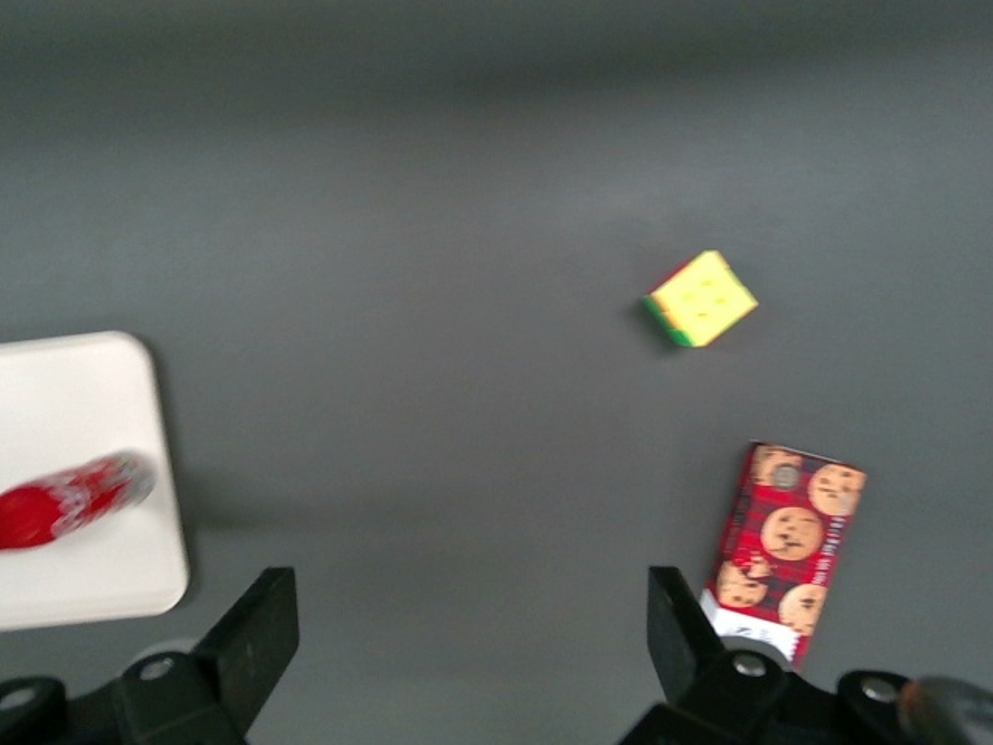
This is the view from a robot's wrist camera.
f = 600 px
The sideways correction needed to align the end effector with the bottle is 13.1 inches left.
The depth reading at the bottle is 17.6 inches.
